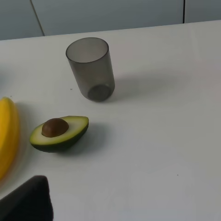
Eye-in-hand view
In the left-right direction, the grey translucent cup at (90, 69) is displaced from the claw by 9.1 centimeters to the left.
The fingertips would come level with the grey translucent cup at (90, 69) after a forward move of 33.0 centimeters.
